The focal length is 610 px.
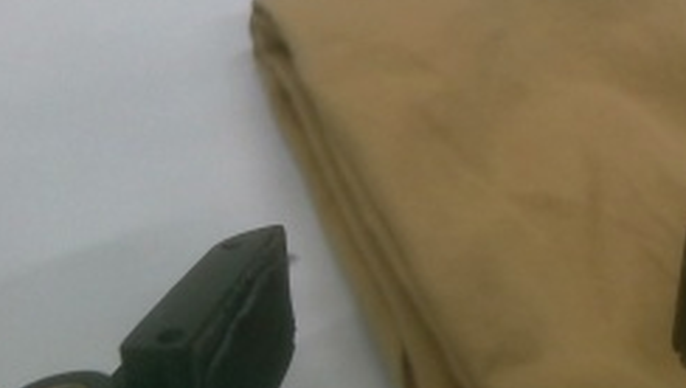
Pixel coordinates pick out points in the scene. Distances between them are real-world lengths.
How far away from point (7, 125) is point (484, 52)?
11.6 cm

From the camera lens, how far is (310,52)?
0.132m

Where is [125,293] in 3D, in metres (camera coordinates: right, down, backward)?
(-0.045, 0.021, -0.134)

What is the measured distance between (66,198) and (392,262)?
3.17 inches

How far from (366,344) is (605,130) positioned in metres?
0.085

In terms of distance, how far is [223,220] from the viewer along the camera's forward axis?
14.7 cm

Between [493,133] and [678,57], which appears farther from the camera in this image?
[678,57]

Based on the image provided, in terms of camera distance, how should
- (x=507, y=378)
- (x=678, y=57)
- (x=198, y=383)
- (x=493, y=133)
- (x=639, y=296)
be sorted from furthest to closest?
(x=678, y=57)
(x=493, y=133)
(x=639, y=296)
(x=507, y=378)
(x=198, y=383)

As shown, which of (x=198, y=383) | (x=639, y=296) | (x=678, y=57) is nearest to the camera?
(x=198, y=383)

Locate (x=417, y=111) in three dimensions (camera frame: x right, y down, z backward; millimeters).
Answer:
(16, -17, -128)

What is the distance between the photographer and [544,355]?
0.092m

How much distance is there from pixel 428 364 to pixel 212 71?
0.106 meters

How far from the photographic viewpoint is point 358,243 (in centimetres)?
12.6

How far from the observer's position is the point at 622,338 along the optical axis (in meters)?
0.105

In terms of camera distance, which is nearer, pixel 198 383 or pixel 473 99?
pixel 198 383

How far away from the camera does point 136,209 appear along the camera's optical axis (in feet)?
0.476

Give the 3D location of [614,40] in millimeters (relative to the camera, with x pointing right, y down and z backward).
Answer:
(80, -45, -173)

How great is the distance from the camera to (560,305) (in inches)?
4.05

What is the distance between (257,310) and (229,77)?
100 mm

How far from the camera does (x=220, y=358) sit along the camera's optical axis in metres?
0.072

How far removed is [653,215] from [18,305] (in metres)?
0.139

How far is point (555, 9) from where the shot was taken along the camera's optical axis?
0.175 meters

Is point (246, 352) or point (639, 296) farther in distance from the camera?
point (639, 296)
